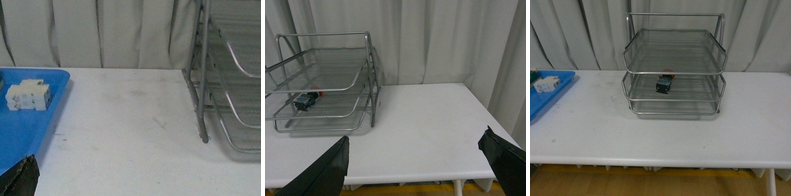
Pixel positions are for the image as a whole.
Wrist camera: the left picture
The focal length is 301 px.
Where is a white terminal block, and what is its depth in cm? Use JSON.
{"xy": [28, 97], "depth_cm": 56.7}
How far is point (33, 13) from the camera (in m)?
0.66
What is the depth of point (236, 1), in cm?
64.4
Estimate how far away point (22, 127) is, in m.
0.55
